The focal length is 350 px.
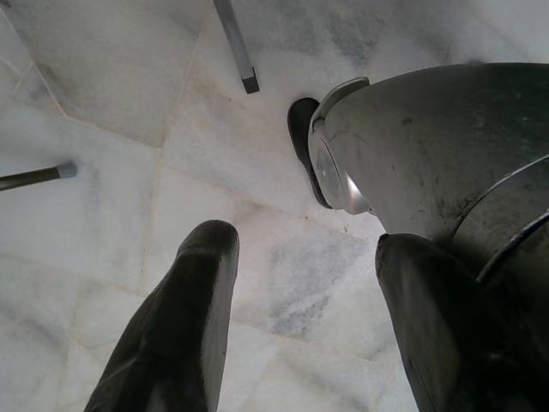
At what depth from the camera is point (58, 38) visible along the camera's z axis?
56.1 cm

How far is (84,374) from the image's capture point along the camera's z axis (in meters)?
0.731

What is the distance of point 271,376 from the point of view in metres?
0.733

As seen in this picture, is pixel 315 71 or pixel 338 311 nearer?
pixel 315 71

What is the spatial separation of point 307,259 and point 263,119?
265 millimetres

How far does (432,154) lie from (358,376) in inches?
28.77

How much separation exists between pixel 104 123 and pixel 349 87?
0.445 m

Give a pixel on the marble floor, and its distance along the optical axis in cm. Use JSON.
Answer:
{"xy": [102, 102], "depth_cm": 58.6}

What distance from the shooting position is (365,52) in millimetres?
562

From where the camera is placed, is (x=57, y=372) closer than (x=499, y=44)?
No

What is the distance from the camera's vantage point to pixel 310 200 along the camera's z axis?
62.3cm

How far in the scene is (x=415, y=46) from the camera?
56.0 cm

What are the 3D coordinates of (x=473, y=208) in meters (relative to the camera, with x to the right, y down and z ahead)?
(0.050, 0.001, 0.089)

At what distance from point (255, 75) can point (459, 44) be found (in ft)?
1.089

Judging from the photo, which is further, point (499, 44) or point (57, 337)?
point (57, 337)

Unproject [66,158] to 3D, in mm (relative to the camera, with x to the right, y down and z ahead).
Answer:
(-368, -81, 612)

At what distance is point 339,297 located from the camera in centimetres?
67.1

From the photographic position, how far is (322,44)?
0.557 meters
